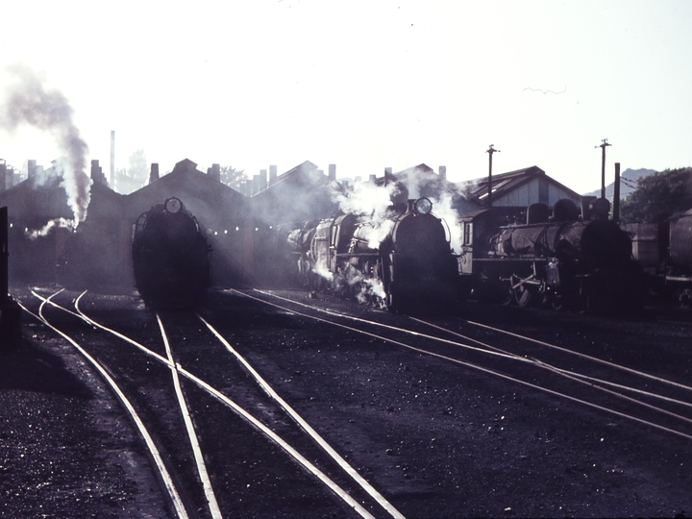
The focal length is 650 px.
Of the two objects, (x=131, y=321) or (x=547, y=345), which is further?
(x=131, y=321)

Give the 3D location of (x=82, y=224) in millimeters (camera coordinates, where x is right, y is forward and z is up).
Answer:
(-13759, 34259, 1830)

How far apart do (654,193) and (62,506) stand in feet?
162

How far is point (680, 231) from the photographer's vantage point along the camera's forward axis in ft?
64.1

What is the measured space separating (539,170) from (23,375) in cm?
4229

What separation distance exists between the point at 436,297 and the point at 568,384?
9.03 meters

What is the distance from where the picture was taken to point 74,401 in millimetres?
8056

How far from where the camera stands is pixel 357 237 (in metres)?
21.9

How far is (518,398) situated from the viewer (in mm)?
8151

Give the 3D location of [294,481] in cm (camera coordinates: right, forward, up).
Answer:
(-42, 529, -179)

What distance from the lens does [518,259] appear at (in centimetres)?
2060

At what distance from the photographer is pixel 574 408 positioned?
7600 mm

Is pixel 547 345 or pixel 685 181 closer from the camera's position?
pixel 547 345

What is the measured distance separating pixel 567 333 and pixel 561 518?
9.95 m

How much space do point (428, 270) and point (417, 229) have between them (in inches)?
46.9

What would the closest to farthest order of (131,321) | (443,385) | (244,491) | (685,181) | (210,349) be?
1. (244,491)
2. (443,385)
3. (210,349)
4. (131,321)
5. (685,181)

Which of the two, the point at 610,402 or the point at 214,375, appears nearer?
the point at 610,402

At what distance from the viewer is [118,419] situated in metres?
7.23

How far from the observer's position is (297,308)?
1977 centimetres

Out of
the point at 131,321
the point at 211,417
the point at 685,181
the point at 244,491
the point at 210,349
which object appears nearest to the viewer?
the point at 244,491

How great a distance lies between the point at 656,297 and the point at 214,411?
19659 millimetres

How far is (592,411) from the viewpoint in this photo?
7454 millimetres

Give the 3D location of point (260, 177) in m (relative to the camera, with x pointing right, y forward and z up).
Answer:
(-6.45, 49.69, 6.23)
